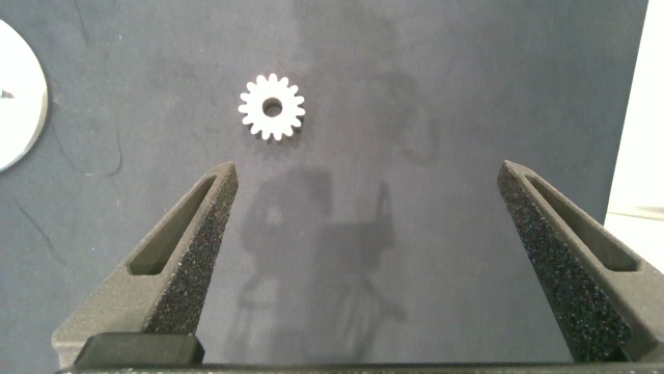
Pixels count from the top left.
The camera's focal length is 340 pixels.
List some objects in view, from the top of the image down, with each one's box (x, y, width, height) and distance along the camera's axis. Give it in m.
- white round disc: [0, 21, 48, 150]; 0.256 m
- white plastic gear: [239, 74, 66, 67]; 0.256 m

